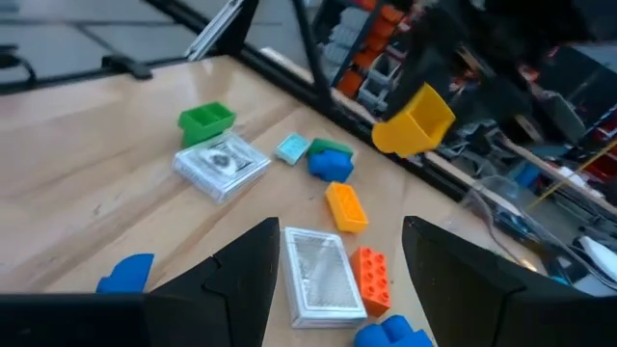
Operator: If you spun the picture half a turn, which of the orange brick located at (369, 266) or the blue brick located at (292, 147) would sit higher in the frame?
Robot: the orange brick
Operator: If a gradient fades the image to black at its bottom edge, which of the blue brick located at (292, 147) or the orange brick located at (369, 266) would be dimmed more?
Robot: the orange brick
